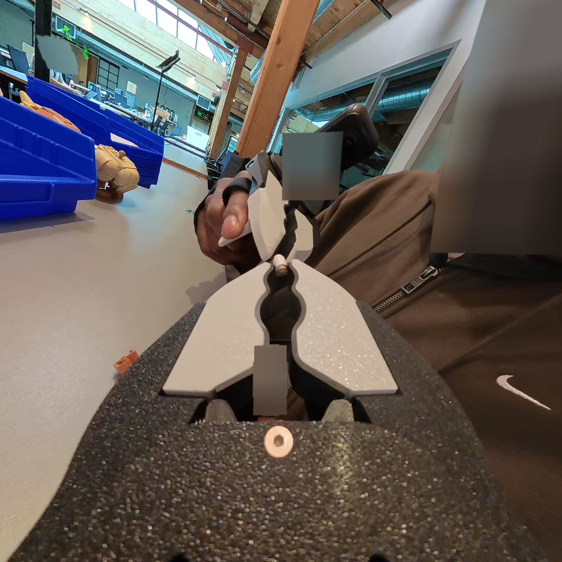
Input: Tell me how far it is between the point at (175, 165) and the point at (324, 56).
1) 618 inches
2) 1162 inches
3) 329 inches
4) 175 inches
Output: 4
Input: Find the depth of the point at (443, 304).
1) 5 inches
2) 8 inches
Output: 2
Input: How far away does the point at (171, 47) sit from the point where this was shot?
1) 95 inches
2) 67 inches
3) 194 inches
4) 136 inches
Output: 3
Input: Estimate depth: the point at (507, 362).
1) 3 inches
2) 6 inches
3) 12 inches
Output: 2
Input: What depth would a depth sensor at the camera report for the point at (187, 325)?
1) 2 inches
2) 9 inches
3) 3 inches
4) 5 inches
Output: 3
